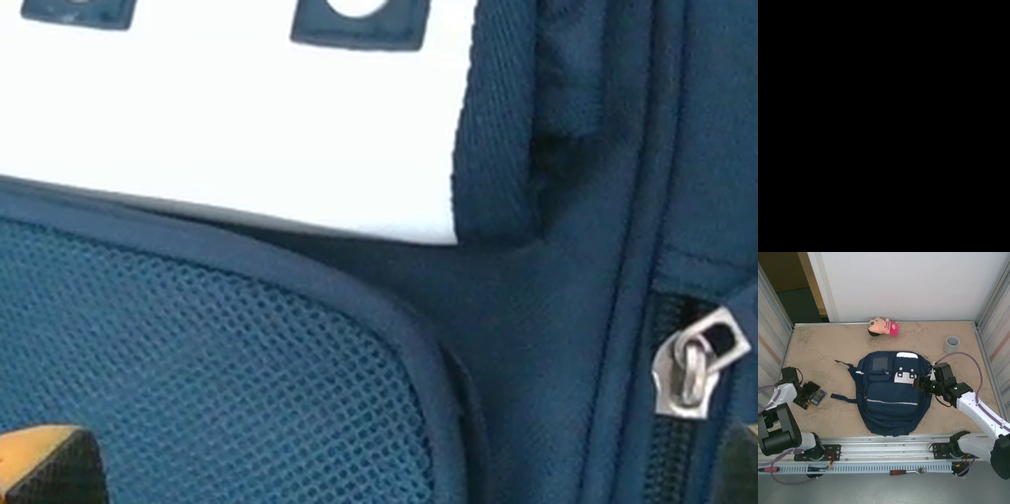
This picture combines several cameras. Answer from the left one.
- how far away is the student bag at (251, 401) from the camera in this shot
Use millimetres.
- 146 mm
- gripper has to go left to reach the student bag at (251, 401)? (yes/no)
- yes
